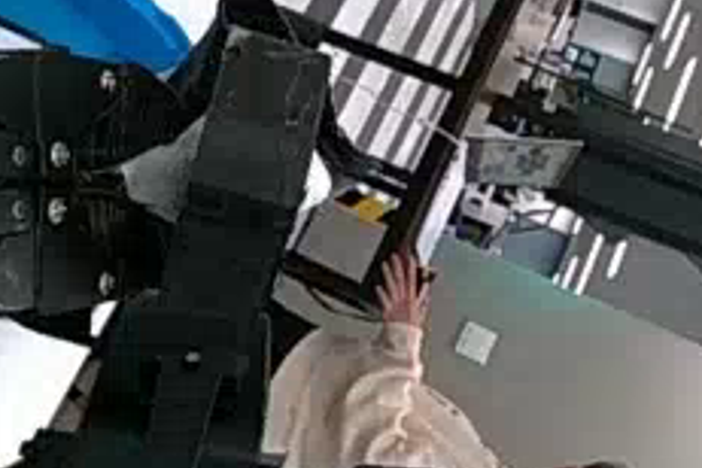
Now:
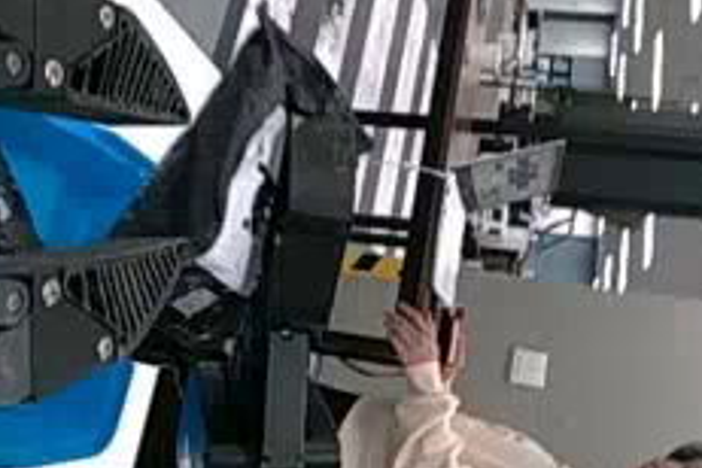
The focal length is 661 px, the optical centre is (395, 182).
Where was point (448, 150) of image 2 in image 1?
[467, 118]
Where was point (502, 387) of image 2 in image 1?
[446, 353]
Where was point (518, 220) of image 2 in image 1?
[501, 197]
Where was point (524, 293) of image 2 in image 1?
[489, 270]
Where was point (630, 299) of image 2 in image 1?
[589, 306]
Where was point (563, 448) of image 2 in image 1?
[487, 428]
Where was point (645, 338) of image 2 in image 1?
[592, 347]
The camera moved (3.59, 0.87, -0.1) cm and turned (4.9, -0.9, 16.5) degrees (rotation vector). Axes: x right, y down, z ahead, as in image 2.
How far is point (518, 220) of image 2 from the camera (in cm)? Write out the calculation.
In image 1: (501, 197)
Lens distortion: small
Corrected for the turn = (501, 197) rotated by (-4.9, 0.9, -16.5) degrees = (520, 221)
Shift in x = 520 − 518 = 2 px, too small to triangulate
Depth ≈ 923.4 cm
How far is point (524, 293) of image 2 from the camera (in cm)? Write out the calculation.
In image 1: (489, 270)
Lens distortion: small
Corrected for the turn = (489, 270) rotated by (-4.9, 0.9, -16.5) degrees = (530, 295)
Shift in x = 530 − 524 = 6 px, too small to triangulate
Depth ≈ 243.5 cm
